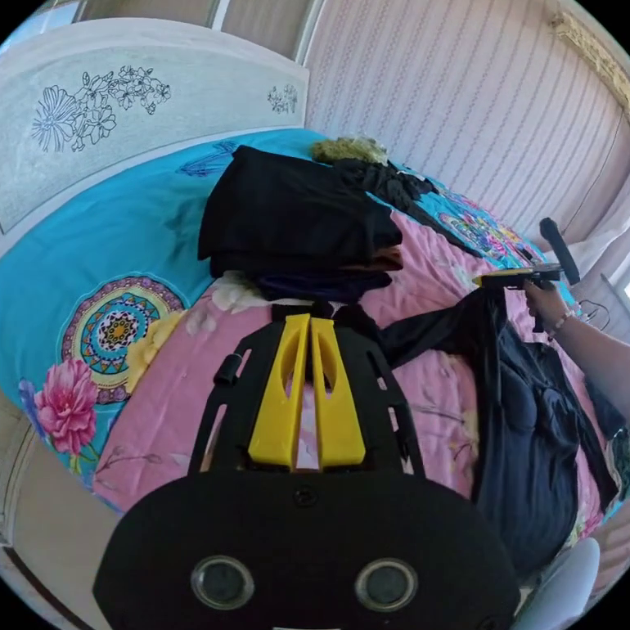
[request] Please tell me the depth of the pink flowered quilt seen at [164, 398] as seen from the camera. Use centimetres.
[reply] about 22.6cm
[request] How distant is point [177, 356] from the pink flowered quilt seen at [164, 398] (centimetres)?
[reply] about 5.7cm
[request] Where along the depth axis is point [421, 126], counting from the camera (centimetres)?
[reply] about 139.4cm
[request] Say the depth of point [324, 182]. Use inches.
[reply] about 18.3in
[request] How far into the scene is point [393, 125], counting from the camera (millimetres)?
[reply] about 1467mm
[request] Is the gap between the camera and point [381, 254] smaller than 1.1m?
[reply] yes
